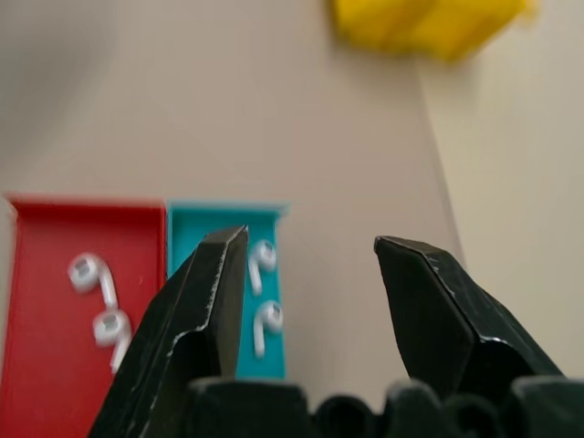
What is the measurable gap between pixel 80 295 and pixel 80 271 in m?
0.01

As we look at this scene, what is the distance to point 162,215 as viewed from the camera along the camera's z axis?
185 mm

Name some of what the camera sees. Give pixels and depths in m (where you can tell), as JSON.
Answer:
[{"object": "yellow bin", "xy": [430, 23]}, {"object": "earbud", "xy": [115, 334], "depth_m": 0.176}]

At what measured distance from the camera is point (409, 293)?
0.08 m

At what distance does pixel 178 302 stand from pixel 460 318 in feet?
0.17

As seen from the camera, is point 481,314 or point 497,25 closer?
point 481,314

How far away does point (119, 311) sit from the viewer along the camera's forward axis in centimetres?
18.3

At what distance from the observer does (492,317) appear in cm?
6.4

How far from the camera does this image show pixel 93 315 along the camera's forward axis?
0.594ft

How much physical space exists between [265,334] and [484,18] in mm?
308

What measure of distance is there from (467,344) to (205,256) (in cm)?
5.1

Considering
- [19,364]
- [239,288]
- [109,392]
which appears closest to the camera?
[109,392]

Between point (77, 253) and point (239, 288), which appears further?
point (77, 253)

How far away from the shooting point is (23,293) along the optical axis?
173 millimetres

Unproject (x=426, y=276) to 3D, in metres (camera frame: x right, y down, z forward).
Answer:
(0.029, 0.012, 0.074)

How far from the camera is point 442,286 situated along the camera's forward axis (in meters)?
0.07

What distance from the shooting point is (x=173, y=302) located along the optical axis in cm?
6.5

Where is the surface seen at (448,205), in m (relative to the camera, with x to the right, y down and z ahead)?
(0.137, -0.010, 0.305)
